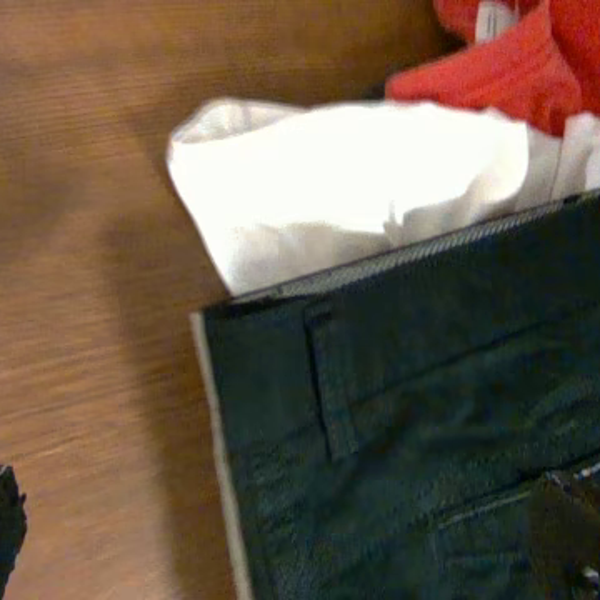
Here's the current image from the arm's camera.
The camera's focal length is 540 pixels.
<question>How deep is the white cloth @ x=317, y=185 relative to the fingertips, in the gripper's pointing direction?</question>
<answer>5.7 inches.</answer>
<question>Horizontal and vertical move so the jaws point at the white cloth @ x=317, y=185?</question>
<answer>0.7 inches to the right and 0.9 inches up.</answer>
